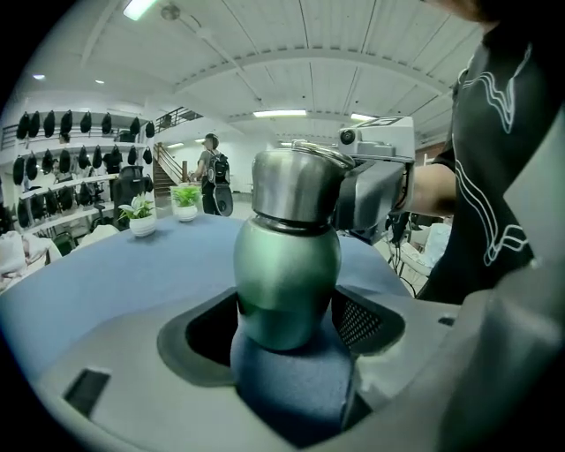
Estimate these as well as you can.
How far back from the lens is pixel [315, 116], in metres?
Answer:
Approx. 2.96 m.
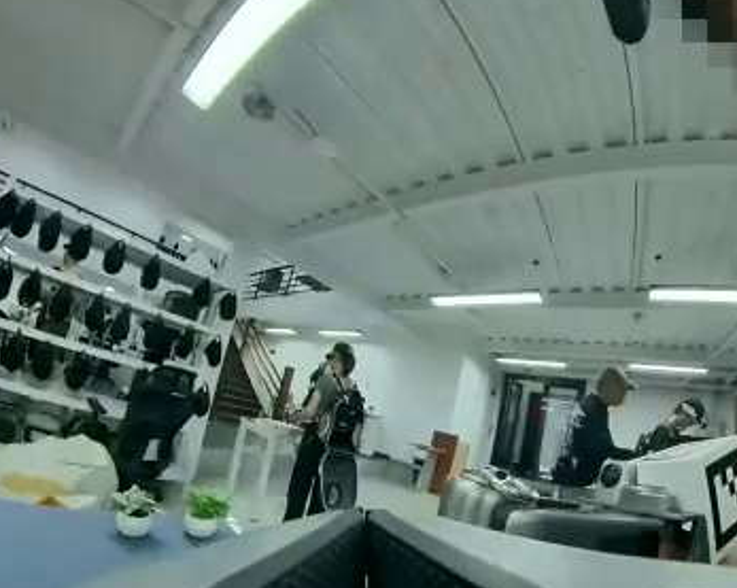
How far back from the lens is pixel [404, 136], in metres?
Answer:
Approx. 2.19 m.
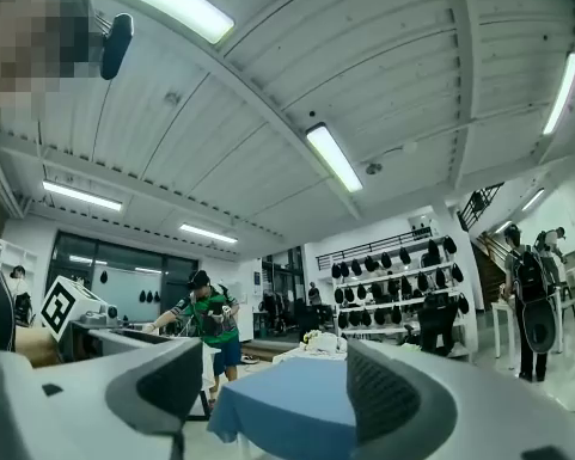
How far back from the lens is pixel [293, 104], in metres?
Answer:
Approx. 1.60 m.
